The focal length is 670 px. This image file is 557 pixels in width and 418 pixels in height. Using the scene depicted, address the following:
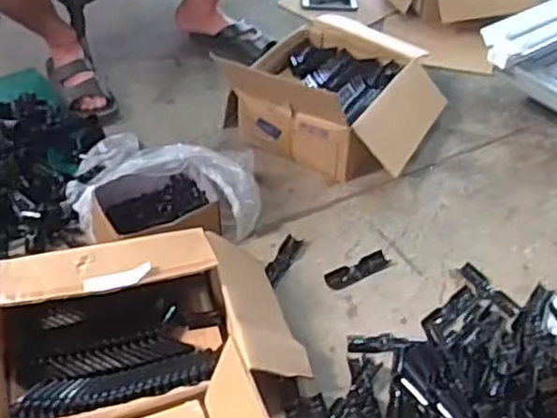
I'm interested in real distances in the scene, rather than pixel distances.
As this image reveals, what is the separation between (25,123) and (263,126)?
0.47 metres

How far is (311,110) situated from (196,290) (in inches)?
16.66

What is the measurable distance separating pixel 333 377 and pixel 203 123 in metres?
0.69

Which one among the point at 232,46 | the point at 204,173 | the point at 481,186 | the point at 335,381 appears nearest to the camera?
the point at 335,381

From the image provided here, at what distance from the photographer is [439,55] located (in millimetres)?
1790

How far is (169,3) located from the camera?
1712mm

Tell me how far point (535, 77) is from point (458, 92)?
221mm

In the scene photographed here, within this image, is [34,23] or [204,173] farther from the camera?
[34,23]

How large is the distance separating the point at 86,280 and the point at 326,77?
2.449ft

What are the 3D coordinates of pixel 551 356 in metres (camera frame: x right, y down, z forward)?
(0.432, 0.233, 1.031)

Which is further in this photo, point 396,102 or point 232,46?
point 232,46

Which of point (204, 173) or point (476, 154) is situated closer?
point (204, 173)

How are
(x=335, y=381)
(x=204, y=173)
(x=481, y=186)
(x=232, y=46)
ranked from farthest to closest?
(x=232, y=46) → (x=481, y=186) → (x=204, y=173) → (x=335, y=381)

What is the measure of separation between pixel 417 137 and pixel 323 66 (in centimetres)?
26.6

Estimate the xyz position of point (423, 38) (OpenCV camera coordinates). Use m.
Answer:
(0.394, -0.461, 1.803)

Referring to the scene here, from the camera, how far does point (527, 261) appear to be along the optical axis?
3.892 feet

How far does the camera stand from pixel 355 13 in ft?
6.16

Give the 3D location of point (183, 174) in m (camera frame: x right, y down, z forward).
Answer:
(-0.175, -0.063, 1.262)

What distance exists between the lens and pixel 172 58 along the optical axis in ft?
5.63

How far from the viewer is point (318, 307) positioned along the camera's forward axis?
111.6 cm

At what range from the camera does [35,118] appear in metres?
1.37

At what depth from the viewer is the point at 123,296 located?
3.452ft

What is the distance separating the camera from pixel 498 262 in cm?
118.9
